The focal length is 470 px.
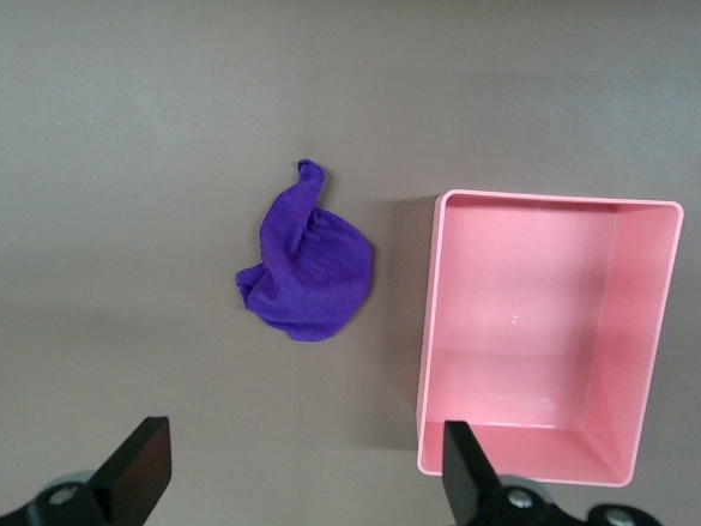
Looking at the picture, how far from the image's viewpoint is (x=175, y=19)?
0.531 metres

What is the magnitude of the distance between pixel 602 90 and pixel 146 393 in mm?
691

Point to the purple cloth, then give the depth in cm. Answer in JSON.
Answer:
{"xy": [306, 270], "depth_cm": 57.0}

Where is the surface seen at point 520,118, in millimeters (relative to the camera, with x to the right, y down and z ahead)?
(200, -170, 545)

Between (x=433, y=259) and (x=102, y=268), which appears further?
(x=102, y=268)

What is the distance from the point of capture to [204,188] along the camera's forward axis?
0.571 metres

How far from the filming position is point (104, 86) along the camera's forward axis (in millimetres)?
548

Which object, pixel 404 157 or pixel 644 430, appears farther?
pixel 644 430

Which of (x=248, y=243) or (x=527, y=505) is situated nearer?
(x=527, y=505)

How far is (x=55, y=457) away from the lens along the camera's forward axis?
0.652 m

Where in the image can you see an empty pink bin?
(435, 319)

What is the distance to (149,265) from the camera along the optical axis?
1.942 ft

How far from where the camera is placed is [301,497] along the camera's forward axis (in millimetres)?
656

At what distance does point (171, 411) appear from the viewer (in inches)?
24.92

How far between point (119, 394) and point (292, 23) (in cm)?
53.2

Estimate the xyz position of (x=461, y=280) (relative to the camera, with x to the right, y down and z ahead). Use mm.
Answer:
(139, 23, 584)

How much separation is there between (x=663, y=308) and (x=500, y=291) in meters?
0.171

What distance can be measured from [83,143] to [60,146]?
0.099ft

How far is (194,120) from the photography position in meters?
0.554
